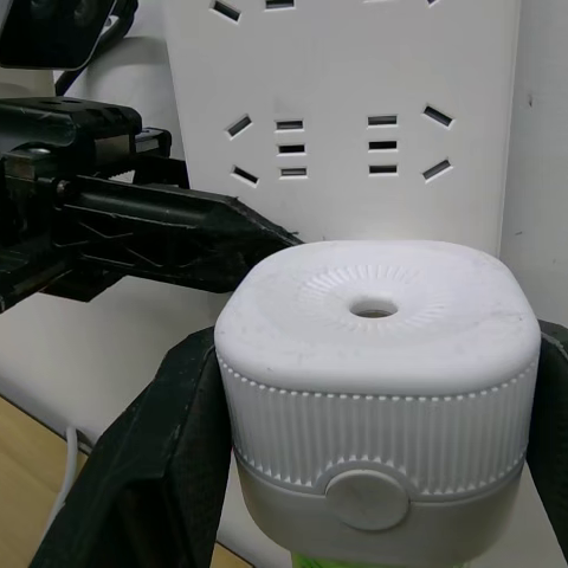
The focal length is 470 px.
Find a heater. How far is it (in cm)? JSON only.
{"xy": [375, 356], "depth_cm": 6.7}
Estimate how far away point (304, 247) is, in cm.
10.7
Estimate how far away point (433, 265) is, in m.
0.100
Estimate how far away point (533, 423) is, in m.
0.081
